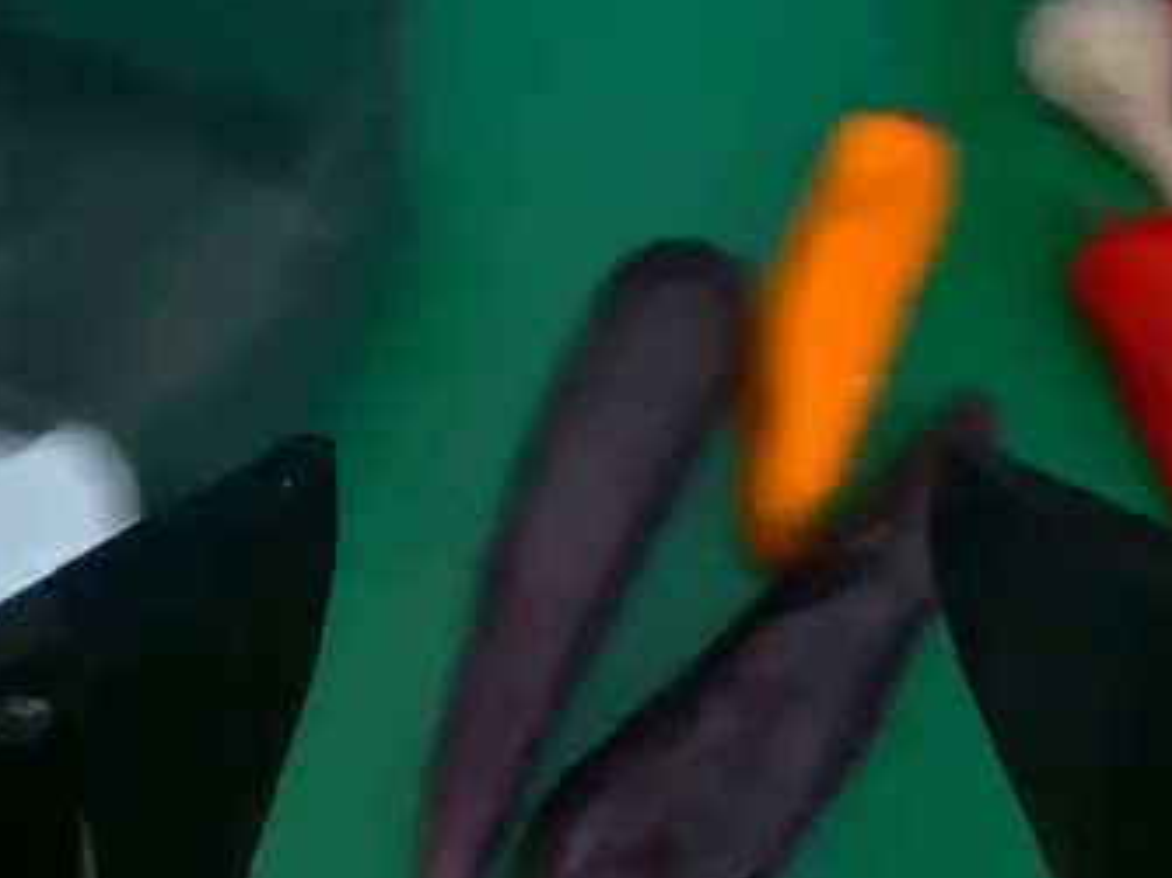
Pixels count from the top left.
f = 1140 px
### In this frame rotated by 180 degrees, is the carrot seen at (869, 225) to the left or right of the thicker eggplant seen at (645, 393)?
left

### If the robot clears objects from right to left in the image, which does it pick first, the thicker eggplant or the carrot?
the carrot

